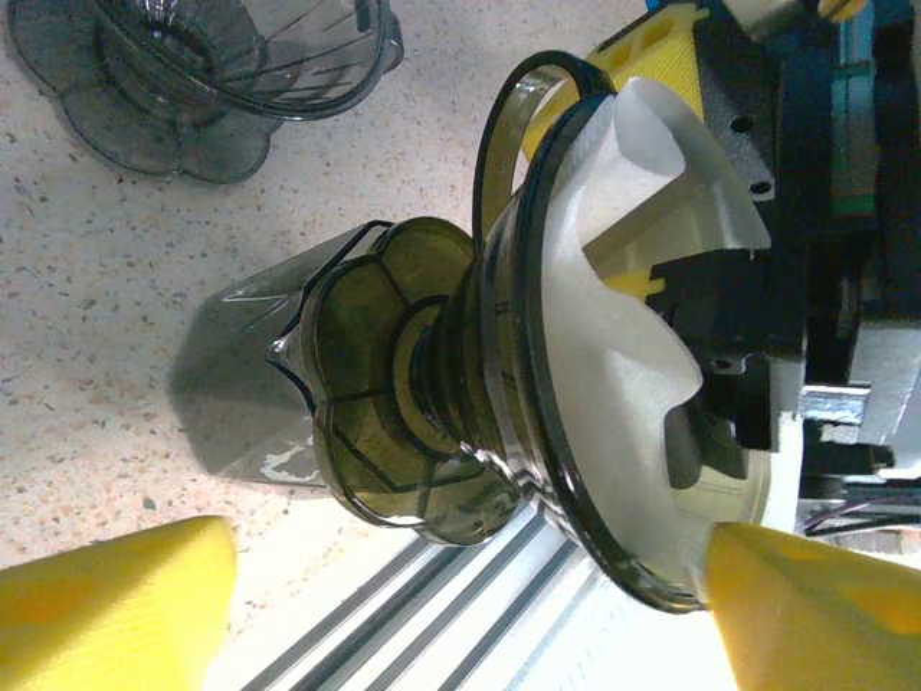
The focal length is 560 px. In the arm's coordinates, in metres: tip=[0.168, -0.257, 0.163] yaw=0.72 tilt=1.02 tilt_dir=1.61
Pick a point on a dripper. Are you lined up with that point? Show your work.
Dripper: at (418, 418)
Spot straight below the gripper: (164, 514)
Gap right in the picture ≈ 0.031 m
Gap up in the picture ≈ 0.028 m
Picture right, in the arm's axes = (cos(yaw), sin(yaw)) = (cos(0.72), sin(0.72)) = (0.752, 0.659)
Picture up, in the arm's axes = (-sin(yaw), cos(yaw)) = (-0.659, 0.752)
Move = gap right * picture right + gap up * picture up = 0.031 * (0.752, 0.659) + 0.028 * (-0.659, 0.752) = (0.005, 0.041) m
New position = tip + move = (0.168, -0.257) + (0.005, 0.041) = (0.173, -0.216) m
Length of the move = sqrt(0.005^2 + 0.041^2) = 0.041 m
Lined up (within 0.02 m)? 0.041 >= 0.02, so no
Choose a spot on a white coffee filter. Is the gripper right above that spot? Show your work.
White coffee filter: at (619, 346)
Spot straight below the gripper: (164, 514)
Gap right in the picture ≈ 0.005 m
Gap up in the picture ≈ 0.030 m
Picture right, in the arm's axes = (cos(yaw), sin(yaw)) = (cos(0.72), sin(0.72)) = (0.752, 0.659)
Picture up, in the arm's axes = (-sin(yaw), cos(yaw)) = (-0.659, 0.752)
Move = gap right * picture right + gap up * picture up = 0.005 * (0.752, 0.659) + 0.030 * (-0.659, 0.752) = (-0.016, 0.026) m
New position = tip + move = (0.168, -0.257) + (-0.016, 0.026) = (0.152, -0.231) m
Length of the move = sqrt((-0.016)^2 + 0.026^2) = 0.031 m
Lined up (within 0.02 m)? 0.031 >= 0.02, so no
